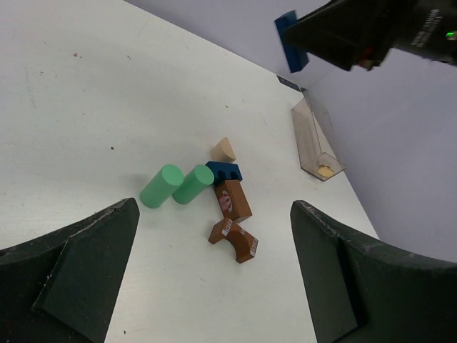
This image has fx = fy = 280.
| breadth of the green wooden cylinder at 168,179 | 2.7 centimetres |
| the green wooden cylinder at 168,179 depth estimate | 31.2 centimetres |
